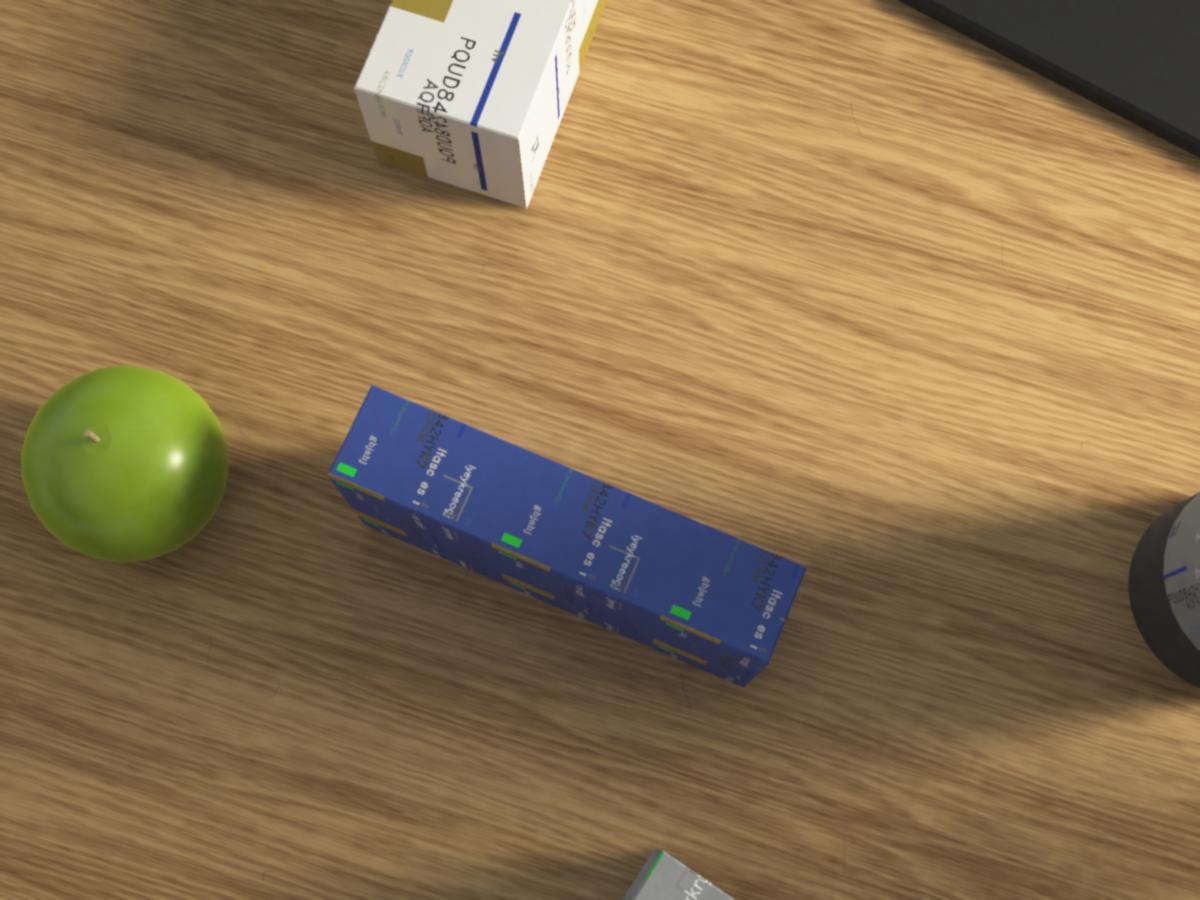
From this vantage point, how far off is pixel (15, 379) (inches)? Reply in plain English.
That's 25 in.
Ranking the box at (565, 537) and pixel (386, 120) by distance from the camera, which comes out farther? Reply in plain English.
Pixel (386, 120) sits farther back.
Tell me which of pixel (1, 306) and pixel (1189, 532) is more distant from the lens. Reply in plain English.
The farther one is pixel (1, 306).
